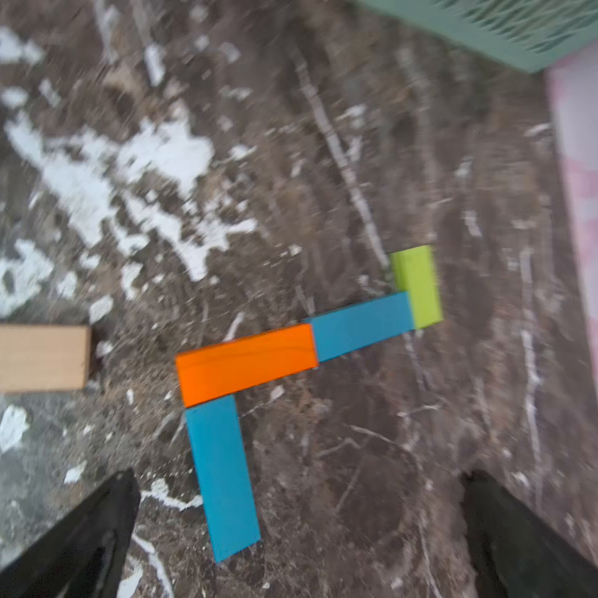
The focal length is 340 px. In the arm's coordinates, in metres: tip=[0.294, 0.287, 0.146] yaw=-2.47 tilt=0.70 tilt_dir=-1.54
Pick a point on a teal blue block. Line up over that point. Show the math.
Teal blue block: pixel (213, 426)
Spot straight below the gripper: (210, 403)
Offset right in the image ≈ 0.001 m
Offset up in the image ≈ -0.013 m
Image right, in the arm's axes = (cos(yaw), sin(yaw)) = (cos(-2.47), sin(-2.47)) = (-0.783, -0.622)
Image up, in the arm's axes = (-sin(yaw), cos(yaw)) = (0.622, -0.783)
Move = offset right × image right + offset up × image up = 0.001 × (-0.783, -0.622) + (-0.013) × (0.622, -0.783) = (-0.009, 0.010) m
Target = tip + move = (0.294, 0.287) + (-0.009, 0.010) = (0.285, 0.297) m
Length of the move = √((-0.009)² + 0.010²) = 0.013 m
Already lined up (within 0.02 m)? 0.013 < 0.02, so yes
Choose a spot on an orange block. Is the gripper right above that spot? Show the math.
Orange block: pixel (226, 368)
Spot straight below the gripper: (210, 403)
Offset right in the image ≈ 0.009 m
Offset up in the image ≈ 0.019 m
Image right, in the arm's axes = (cos(yaw), sin(yaw)) = (cos(-2.47), sin(-2.47)) = (-0.783, -0.622)
Image up, in the arm's axes = (-sin(yaw), cos(yaw)) = (0.622, -0.783)
Move = offset right × image right + offset up × image up = 0.009 × (-0.783, -0.622) + 0.019 × (0.622, -0.783) = (0.005, -0.020) m
Target = tip + move = (0.294, 0.287) + (0.005, -0.020) = (0.299, 0.267) m
Length of the move = √(0.005² + (-0.020)²) = 0.021 m
Lined up (within 0.02 m)? 0.021 ≥ 0.02, so no
